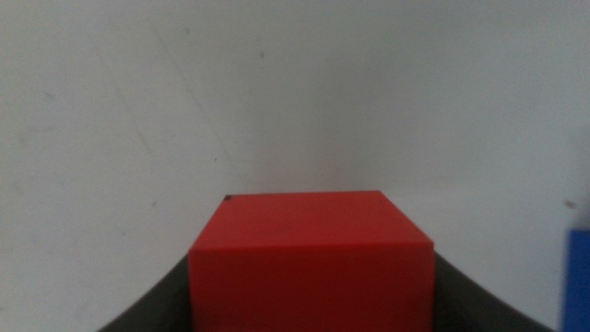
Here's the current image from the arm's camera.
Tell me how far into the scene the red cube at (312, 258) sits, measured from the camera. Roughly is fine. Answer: 0.10 m
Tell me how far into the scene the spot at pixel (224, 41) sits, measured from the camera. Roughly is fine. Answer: 0.17 m
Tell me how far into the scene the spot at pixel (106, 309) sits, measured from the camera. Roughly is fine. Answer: 0.18 m
